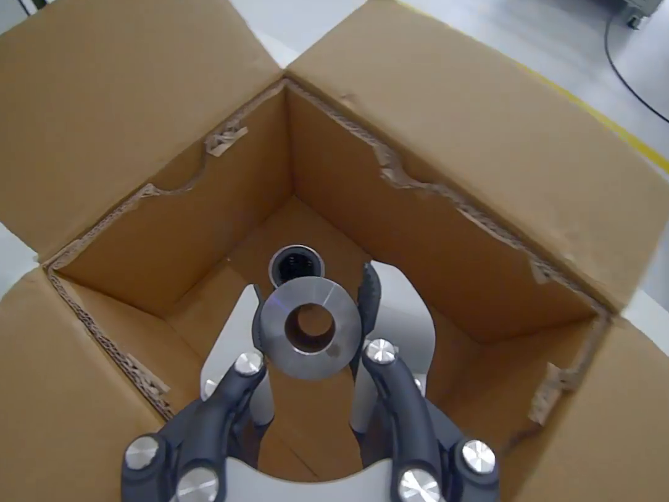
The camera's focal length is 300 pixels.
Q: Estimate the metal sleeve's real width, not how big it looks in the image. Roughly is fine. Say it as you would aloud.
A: four centimetres
